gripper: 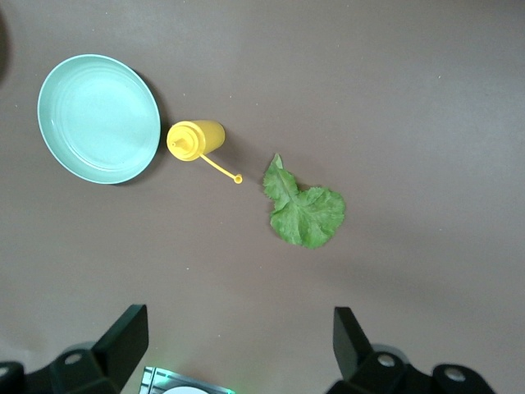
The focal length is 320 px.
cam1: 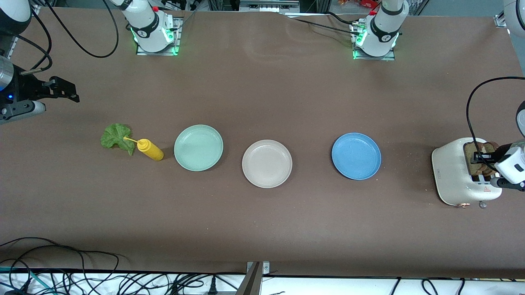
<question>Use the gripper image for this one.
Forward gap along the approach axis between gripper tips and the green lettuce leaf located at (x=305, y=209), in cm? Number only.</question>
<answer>36.5</answer>
